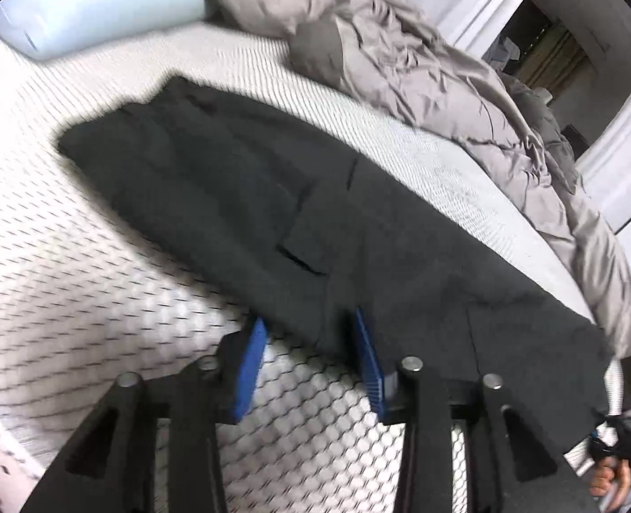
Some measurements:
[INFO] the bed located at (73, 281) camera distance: 114 mm.
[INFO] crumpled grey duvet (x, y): (454, 84)
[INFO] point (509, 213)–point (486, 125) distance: 242 mm.
